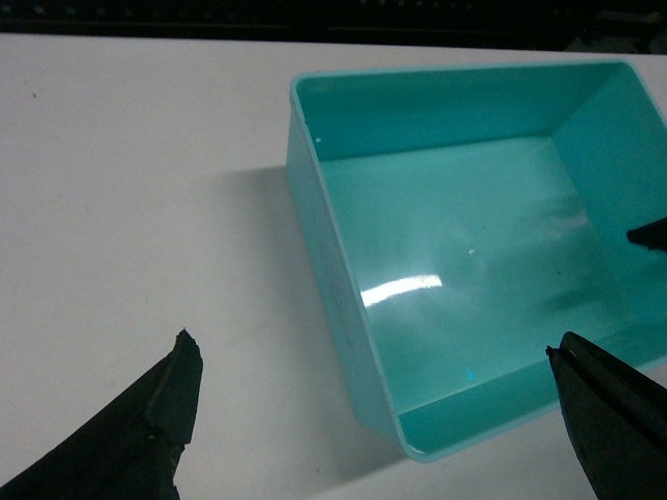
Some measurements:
Camera distance of the point at 40,408? Roughly is fine. Tell me briefly.
Estimated at 252 millimetres.

farther from camera: the point at 583,166 or the white table seen at 126,208? Tell me briefly.
The point at 583,166, by depth.

How much is the distance from the point at 466,309 to the white table seen at 126,208? Roughly is fine. Tell me briefly.
approx 280 millimetres

From where the camera stands, is the point at 102,76 or the point at 91,365 closer? Answer in a sentence.
The point at 91,365 is the nearer one.

Which is the more distant of the point at 554,201 and the point at 466,309? Answer in a sentence.
That would be the point at 554,201.

How far is the point at 404,156 from where the picture was taken? Roughly is fine. Answer in a sentence.
The camera is 396 millimetres from the point at 404,156.

